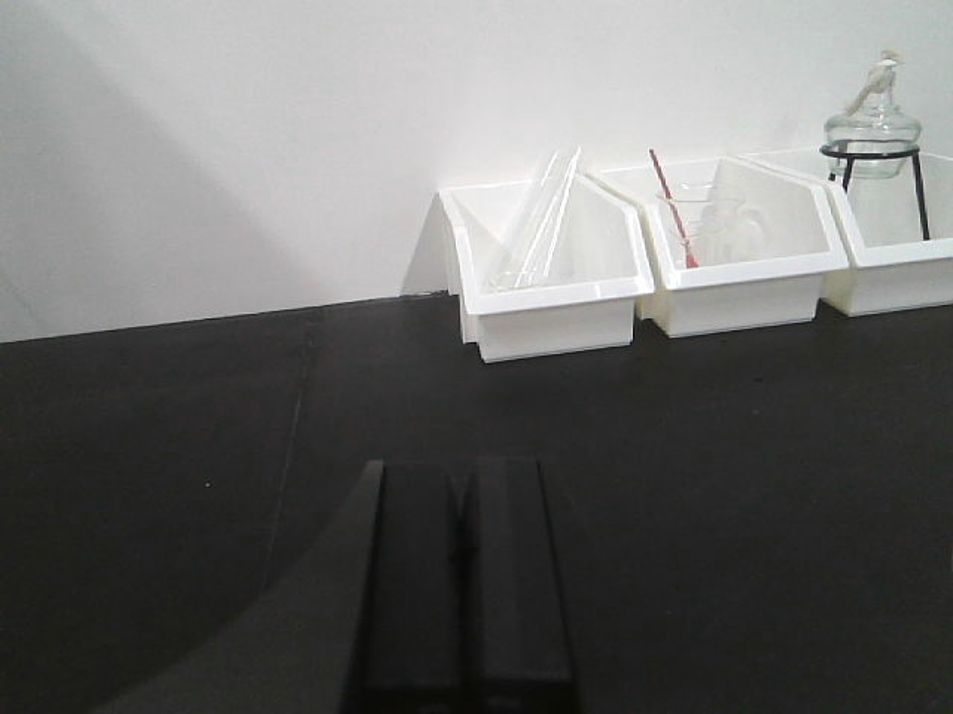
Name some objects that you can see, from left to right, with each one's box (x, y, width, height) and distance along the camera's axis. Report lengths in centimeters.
- white plastic bin: [439, 177, 215, 184]; 67.3 cm
- clear plastic tube: [487, 147, 94, 145]; 78.0 cm
- white plastic bin: [596, 158, 251, 178]; 65.0 cm
- clear measuring cup: [657, 183, 107, 85]; 79.3 cm
- white plastic bin: [746, 147, 207, 168]; 62.1 cm

